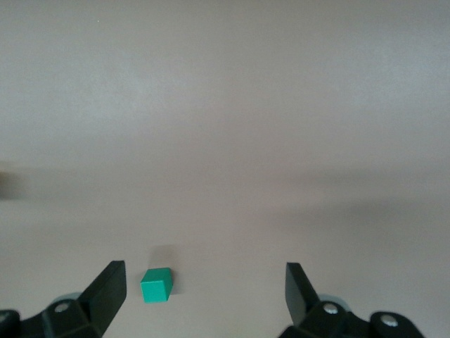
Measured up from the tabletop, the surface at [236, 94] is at 0 centimeters.
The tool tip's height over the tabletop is 39 centimeters.
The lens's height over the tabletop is 54 centimeters.
